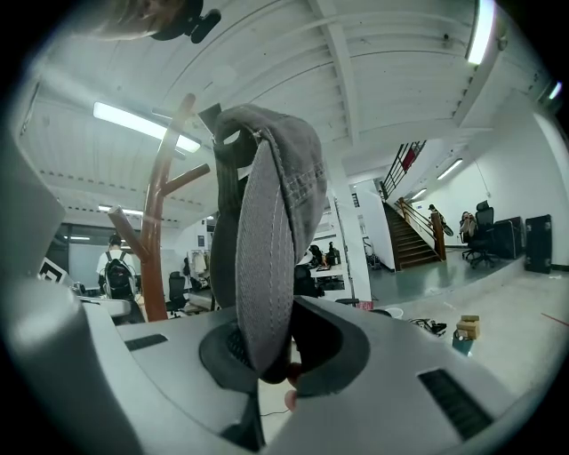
Between pixel (x=365, y=135) and pixel (x=275, y=203), the one lying at greater depth is pixel (x=365, y=135).
Pixel (x=202, y=133) appears at a camera distance of 4.5 ft.
Pixel (x=400, y=165) appears at a camera distance of 11.7 ft.
